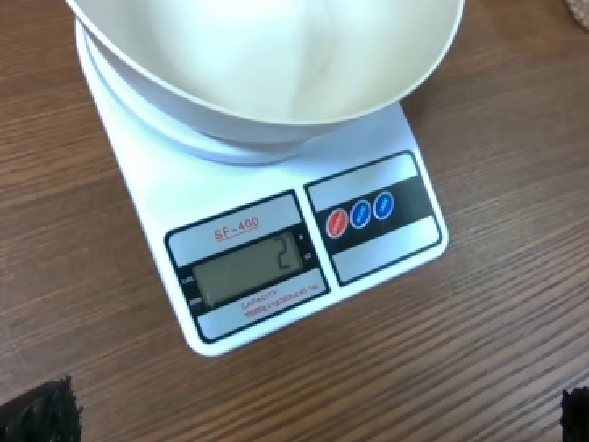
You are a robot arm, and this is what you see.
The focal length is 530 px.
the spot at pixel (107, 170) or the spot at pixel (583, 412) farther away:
spot at pixel (107, 170)
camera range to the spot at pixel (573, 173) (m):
0.34
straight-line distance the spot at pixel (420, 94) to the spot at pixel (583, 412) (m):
0.26
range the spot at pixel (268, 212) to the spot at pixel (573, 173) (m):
0.22
